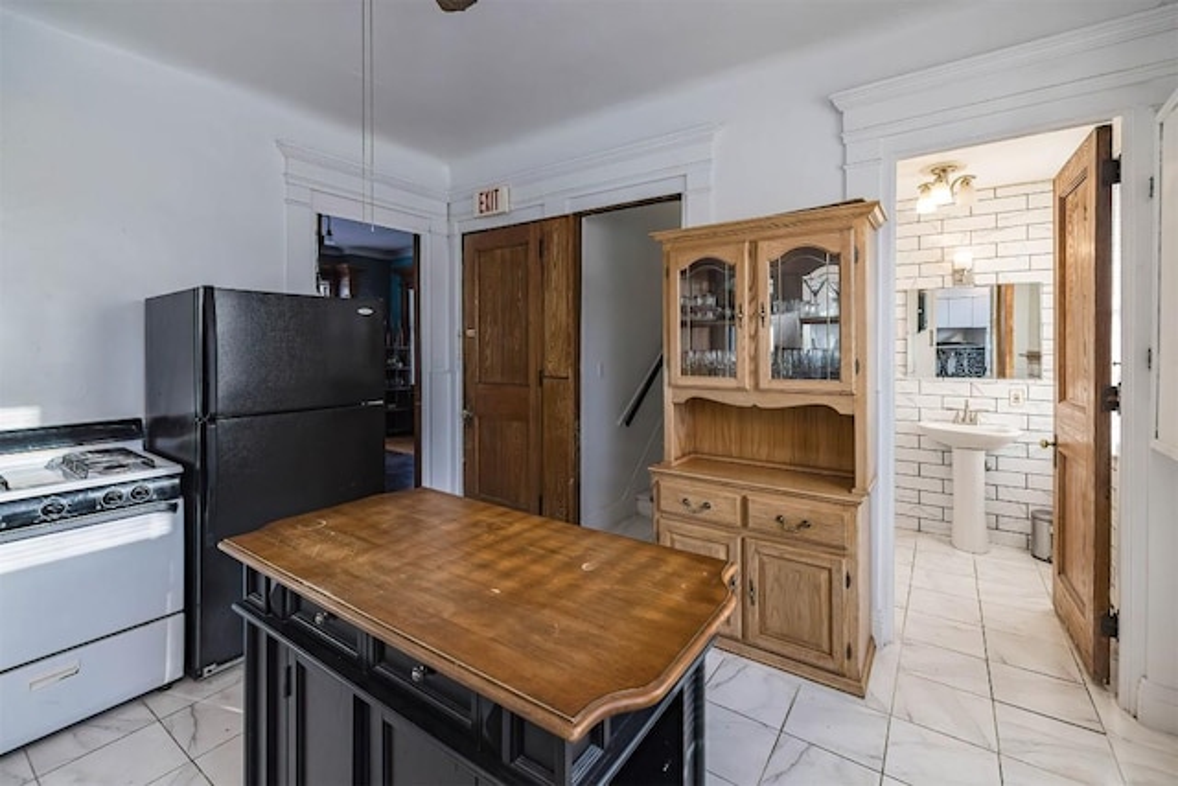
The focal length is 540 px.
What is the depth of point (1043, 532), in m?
3.501
